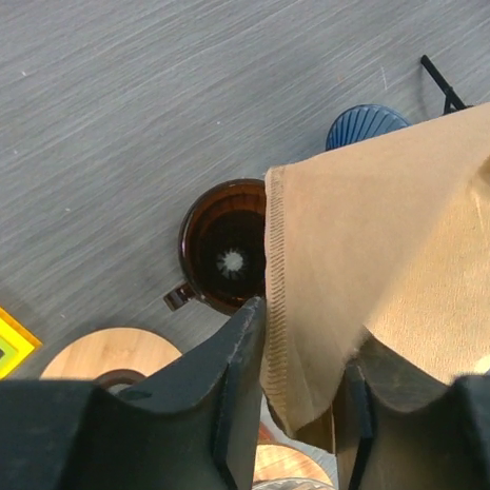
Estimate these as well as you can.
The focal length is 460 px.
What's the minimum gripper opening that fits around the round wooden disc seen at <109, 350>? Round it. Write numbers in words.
three centimetres
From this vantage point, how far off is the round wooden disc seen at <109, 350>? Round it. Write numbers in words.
thirty-five centimetres
